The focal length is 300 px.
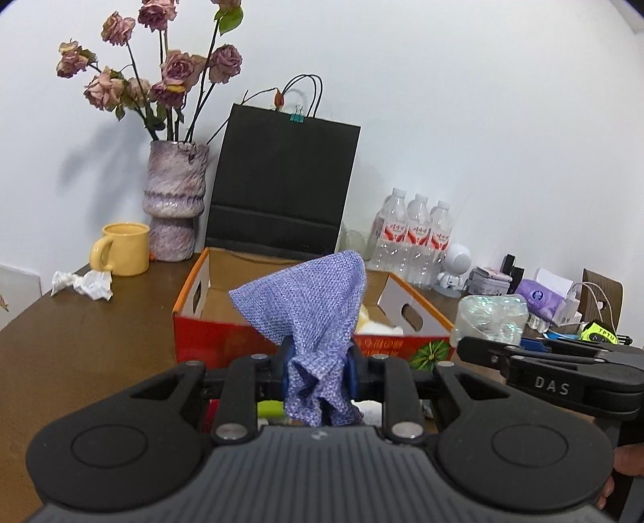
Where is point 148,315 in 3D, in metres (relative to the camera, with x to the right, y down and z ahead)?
(-0.238, 0.064, 0.364)

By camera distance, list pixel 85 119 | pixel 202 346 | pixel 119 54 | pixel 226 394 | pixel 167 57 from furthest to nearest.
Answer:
pixel 85 119 → pixel 119 54 → pixel 167 57 → pixel 202 346 → pixel 226 394

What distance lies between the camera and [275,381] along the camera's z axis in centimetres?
9.6

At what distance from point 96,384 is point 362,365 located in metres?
0.274

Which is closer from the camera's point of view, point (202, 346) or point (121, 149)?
point (202, 346)

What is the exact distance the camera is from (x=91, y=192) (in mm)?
577

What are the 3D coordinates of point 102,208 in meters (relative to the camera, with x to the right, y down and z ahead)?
(-0.546, -0.152, 0.596)

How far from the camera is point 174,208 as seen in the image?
0.515 meters

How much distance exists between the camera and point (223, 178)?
1.722 ft

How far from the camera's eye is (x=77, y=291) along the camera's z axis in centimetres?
35.4

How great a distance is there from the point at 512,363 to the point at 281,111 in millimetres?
572

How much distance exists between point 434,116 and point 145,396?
0.781 meters

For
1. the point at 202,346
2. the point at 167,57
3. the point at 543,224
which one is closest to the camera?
the point at 202,346

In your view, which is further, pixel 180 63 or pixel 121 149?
pixel 121 149

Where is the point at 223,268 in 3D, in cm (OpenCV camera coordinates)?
(-15.9, -0.2, 47.8)

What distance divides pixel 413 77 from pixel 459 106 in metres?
0.147

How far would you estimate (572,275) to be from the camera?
897 mm

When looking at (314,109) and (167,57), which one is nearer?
(167,57)

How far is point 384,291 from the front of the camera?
0.552 m

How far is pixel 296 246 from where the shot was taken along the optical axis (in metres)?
0.584

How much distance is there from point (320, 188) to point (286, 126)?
137 millimetres

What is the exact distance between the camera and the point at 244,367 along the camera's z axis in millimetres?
92

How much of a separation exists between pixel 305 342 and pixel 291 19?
2.378 ft
